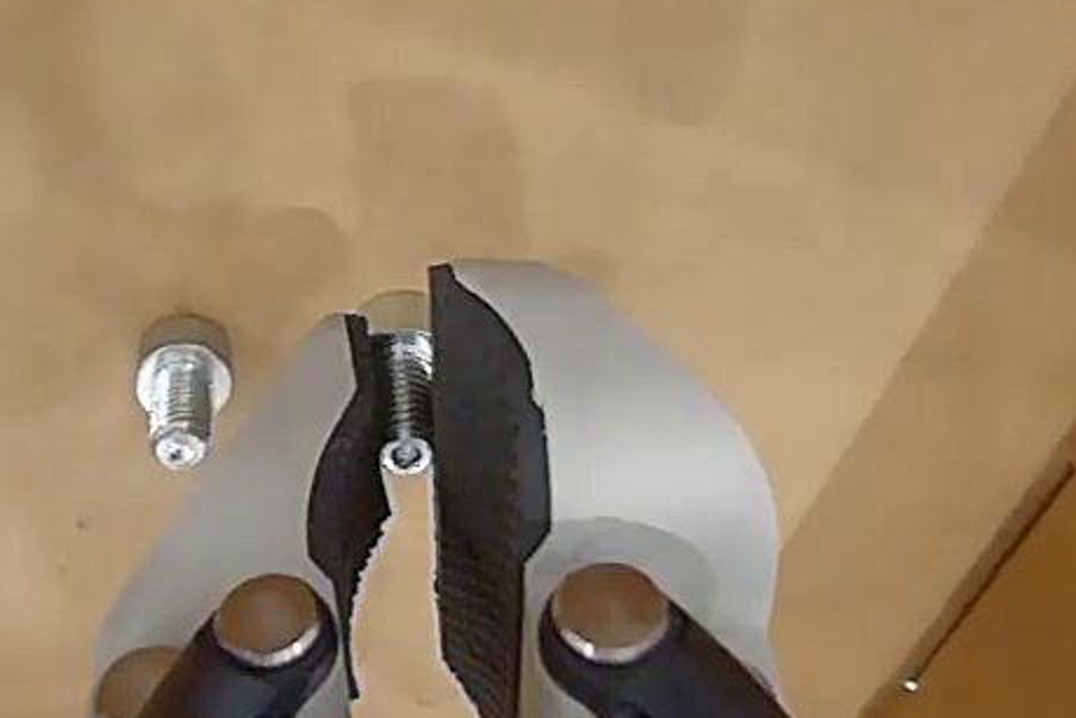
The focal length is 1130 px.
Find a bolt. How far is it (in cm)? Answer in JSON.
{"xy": [188, 362], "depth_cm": 14.2}
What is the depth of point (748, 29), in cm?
14.2
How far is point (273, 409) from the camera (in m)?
0.114
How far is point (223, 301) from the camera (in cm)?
14.9
